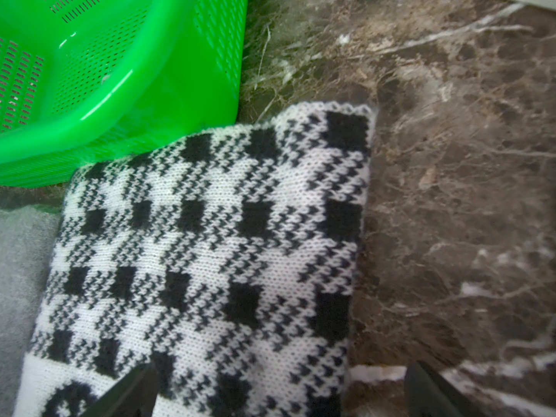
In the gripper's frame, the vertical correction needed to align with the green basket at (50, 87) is 9.5 centimeters up.
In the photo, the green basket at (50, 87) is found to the left of the gripper.
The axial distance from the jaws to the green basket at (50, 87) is 31.6 centimeters.
